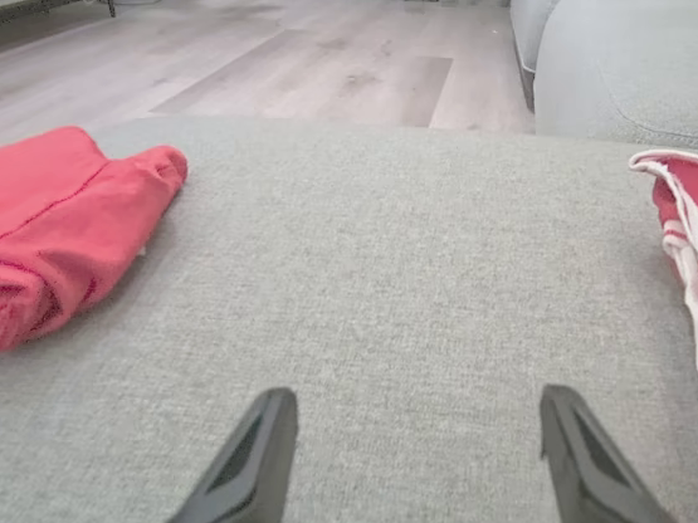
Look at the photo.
From the viewpoint, point <157, 286> is farther than point <604, 377> by approximately 6.0 cm.
The segment joining point <476, 431> and point <467, 120> has a length of 160.3 cm.
A string stretched from point <321, 29> to point <604, 377> would measure 270.3 cm.
The 3D distance between point <64, 365> and point <157, 286> comes to 5.1 cm.
The picture puts point <64, 365> at a depth of 21.9 cm.
The range from the camera to point <467, 120> is 170.0 cm.
